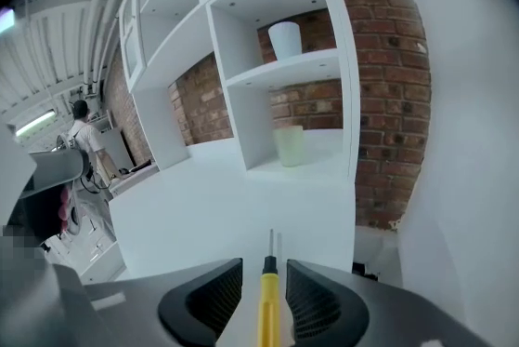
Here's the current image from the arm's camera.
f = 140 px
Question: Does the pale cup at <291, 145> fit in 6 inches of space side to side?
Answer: Yes.

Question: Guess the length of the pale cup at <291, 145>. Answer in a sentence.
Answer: I make the pale cup at <291, 145> about 4 inches.

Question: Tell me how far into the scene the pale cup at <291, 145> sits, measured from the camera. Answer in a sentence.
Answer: I'd estimate 14 inches.

